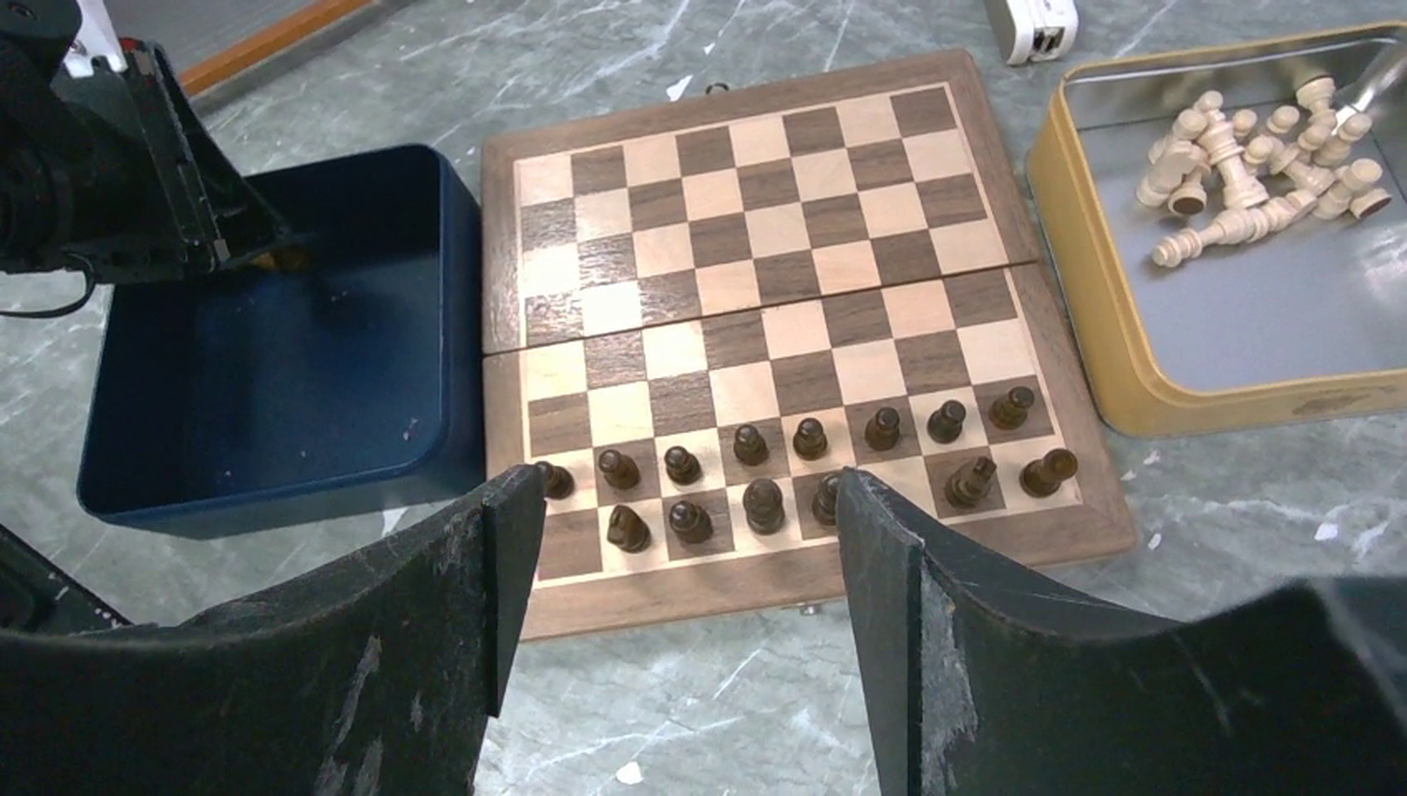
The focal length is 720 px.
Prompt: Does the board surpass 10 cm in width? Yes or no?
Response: Yes

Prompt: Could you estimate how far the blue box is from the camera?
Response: 40.1 cm

